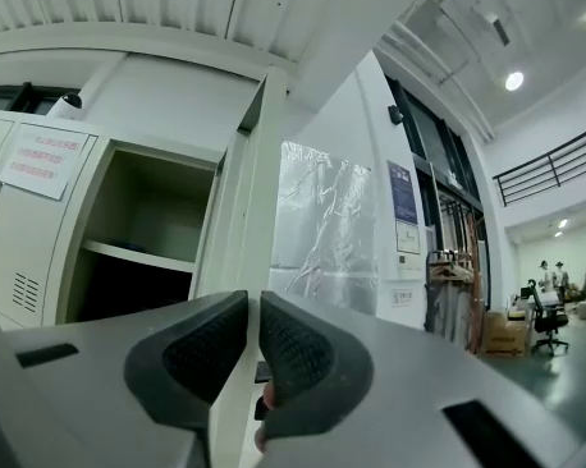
Let me know the depth of the spot at (407, 128). about 8.1 ft
Give me the range from the camera to the spot at (159, 238). about 2.0 ft
Give me the range from the camera to the spot at (392, 125). about 5.1 ft
How far is it from the spot at (159, 238) over to the spot at (392, 125)? about 6.5 ft
the spot at (404, 55) vs the spot at (85, 223), which is further away the spot at (404, 55)
